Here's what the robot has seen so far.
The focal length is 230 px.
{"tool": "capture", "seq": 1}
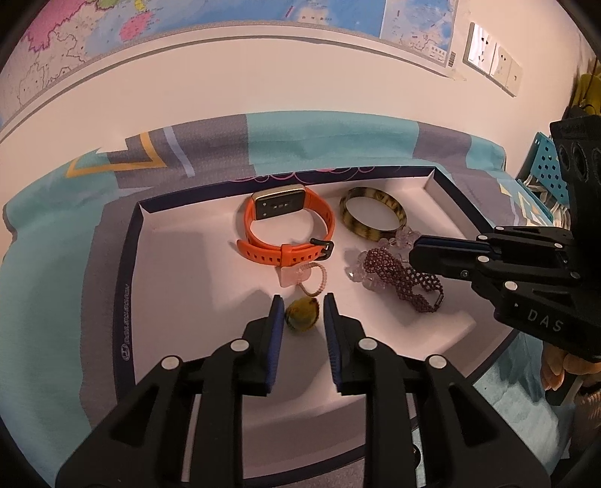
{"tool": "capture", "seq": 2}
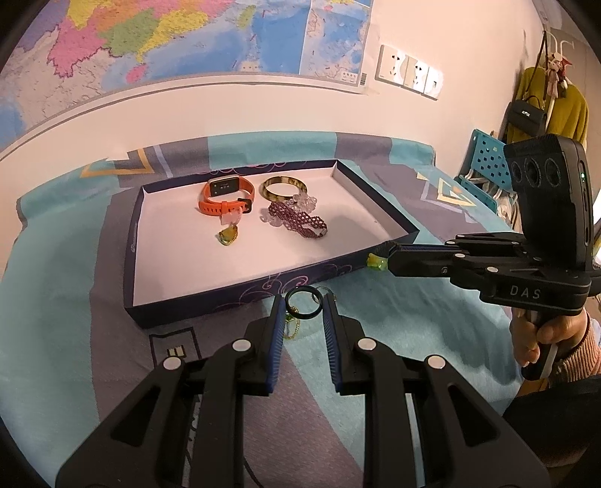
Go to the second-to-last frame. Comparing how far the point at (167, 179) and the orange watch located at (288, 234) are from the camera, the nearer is the orange watch located at (288, 234).
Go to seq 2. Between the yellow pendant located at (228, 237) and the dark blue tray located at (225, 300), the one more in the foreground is the dark blue tray.
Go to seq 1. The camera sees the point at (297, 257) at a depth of 14.7cm.
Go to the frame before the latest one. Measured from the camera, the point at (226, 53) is 16.9cm away.
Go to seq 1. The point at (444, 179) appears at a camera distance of 21.5cm.
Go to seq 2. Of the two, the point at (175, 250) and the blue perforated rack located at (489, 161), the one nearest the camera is the point at (175, 250).
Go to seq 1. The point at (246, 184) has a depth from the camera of 17.1cm.
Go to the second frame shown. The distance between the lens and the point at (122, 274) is 17.6cm.
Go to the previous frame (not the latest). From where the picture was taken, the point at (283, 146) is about 25.4cm away.
